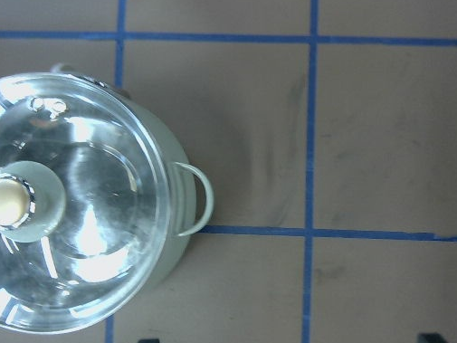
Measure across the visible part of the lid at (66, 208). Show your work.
Real size ≈ 23.9 cm
Edge pixels: (66, 74), (66, 330)
Size in pixels = 330 - 74 = 256 px
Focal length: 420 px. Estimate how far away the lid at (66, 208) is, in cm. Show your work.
Depth = focal length * real size / size in pixels = 420 * 23.9 / 256 = 39.2 cm
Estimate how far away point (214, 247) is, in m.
0.52
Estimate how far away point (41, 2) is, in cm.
52.1
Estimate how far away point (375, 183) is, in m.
0.52
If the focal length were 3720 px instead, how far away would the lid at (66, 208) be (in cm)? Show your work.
Depth = focal length * real size / size in pixels = 3720 * 23.9 / 256 = 347.3 cm
